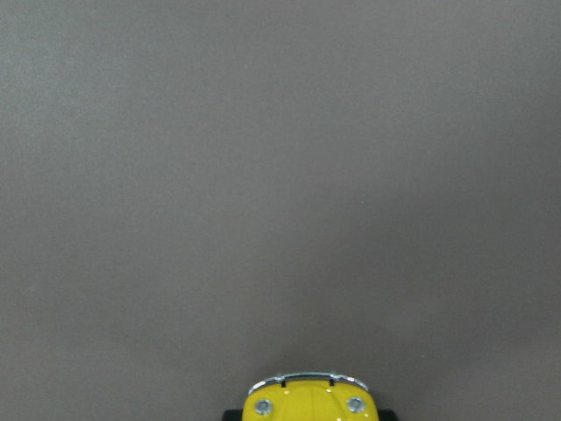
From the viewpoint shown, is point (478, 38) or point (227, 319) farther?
point (478, 38)

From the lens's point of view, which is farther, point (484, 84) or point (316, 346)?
point (484, 84)

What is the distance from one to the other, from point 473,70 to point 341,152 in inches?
2.95

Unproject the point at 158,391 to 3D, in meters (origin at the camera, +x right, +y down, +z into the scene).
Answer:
(-0.049, 0.071, 0.162)

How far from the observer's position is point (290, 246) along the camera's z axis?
17.3cm

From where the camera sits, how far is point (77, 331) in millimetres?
163

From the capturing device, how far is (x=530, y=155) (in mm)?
185

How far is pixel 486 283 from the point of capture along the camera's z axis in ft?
0.573

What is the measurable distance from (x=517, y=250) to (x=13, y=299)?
0.213 meters

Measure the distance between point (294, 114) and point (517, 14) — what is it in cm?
12.0

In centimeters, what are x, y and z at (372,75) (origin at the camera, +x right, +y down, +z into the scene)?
(4.2, -6.2, 18.6)

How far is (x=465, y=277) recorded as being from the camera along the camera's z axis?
17.5 cm

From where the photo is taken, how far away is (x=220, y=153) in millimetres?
177

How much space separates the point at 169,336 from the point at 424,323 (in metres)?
0.106

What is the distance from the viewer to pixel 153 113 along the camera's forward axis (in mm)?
178

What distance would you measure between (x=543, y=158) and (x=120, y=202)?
189mm

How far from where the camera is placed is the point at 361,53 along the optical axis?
188 mm

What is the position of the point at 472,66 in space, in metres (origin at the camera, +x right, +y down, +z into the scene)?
(0.089, -0.068, 0.190)

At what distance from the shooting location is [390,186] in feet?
0.587

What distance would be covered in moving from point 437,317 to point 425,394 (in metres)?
0.031

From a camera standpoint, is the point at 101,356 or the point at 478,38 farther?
the point at 478,38
